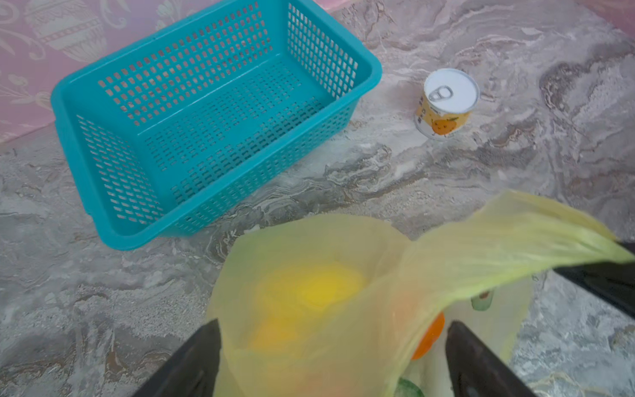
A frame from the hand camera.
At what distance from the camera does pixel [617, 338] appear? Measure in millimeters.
Approximately 308 mm.
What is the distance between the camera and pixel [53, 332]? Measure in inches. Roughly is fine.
Approximately 14 in.
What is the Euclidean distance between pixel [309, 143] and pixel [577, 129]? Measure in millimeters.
Approximately 404 mm.
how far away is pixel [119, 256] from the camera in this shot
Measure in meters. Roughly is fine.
Approximately 0.39 m.
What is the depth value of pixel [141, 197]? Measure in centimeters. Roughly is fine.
Approximately 37 cm.
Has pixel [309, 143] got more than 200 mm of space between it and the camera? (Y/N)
Y.
